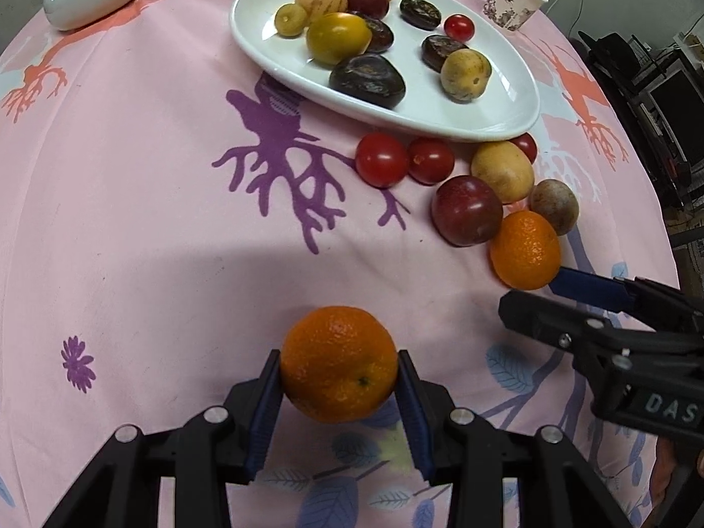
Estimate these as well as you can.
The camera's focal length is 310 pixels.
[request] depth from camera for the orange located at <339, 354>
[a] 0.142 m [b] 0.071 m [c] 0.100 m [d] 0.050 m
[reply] [c] 0.100 m
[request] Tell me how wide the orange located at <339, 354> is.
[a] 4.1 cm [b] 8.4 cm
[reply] [a] 4.1 cm
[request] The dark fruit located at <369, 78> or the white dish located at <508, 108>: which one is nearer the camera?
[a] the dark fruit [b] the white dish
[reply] [a] the dark fruit
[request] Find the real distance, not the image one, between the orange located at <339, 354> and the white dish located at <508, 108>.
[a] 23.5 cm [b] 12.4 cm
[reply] [a] 23.5 cm
